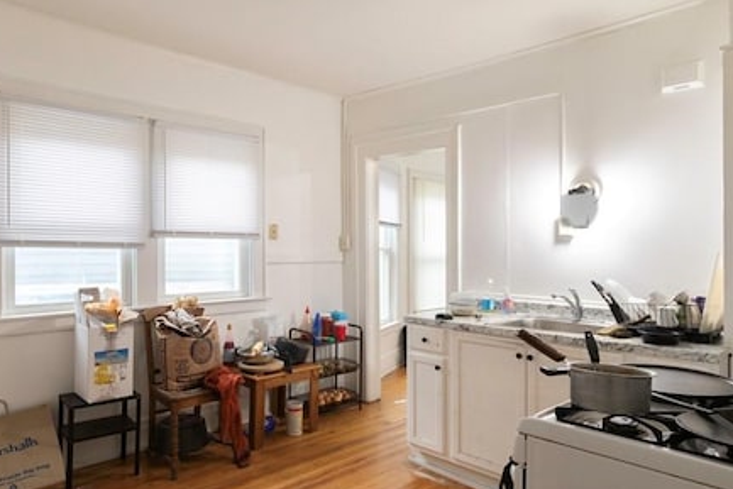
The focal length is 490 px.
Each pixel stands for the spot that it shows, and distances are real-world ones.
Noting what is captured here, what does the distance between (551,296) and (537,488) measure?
7.23 feet

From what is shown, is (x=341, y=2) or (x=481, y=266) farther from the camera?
(x=481, y=266)

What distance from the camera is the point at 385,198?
516 centimetres

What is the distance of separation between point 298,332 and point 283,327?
0.13 m

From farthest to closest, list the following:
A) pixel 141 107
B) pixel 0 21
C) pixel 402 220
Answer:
pixel 402 220, pixel 141 107, pixel 0 21

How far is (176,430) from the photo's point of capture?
285 cm

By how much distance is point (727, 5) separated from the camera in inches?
104

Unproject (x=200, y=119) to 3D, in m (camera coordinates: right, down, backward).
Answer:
(-1.18, -0.88, -3.45)

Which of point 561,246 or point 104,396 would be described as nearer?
point 104,396

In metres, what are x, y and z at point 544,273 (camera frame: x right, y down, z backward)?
(1.14, 0.19, -3.27)

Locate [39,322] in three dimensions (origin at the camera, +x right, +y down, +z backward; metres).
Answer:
(-1.86, 0.45, -2.72)

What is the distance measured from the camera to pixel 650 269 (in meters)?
2.89

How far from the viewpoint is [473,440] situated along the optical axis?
2.75m

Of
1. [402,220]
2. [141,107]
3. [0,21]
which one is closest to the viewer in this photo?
[0,21]

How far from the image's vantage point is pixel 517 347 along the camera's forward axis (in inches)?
102

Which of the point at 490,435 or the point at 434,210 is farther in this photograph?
the point at 434,210

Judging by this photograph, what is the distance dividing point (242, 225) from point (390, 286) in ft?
7.14

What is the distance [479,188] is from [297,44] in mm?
1587

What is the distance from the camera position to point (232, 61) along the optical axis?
11.5 ft

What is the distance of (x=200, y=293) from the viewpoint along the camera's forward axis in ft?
11.5

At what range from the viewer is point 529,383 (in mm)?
2535

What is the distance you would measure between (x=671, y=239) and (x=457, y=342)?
130cm

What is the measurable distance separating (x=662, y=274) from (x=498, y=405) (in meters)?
1.19
